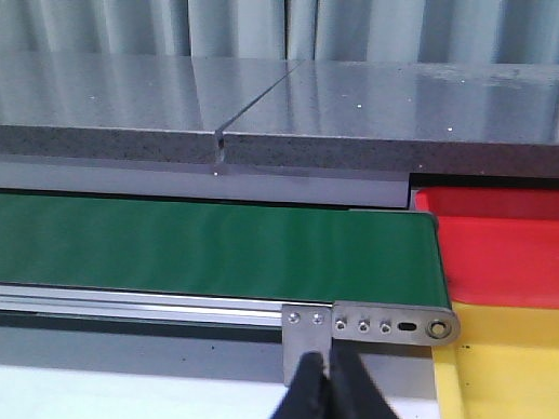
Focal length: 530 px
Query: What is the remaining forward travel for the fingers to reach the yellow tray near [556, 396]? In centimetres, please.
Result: 20.6 centimeters.
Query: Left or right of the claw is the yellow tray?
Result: Right.
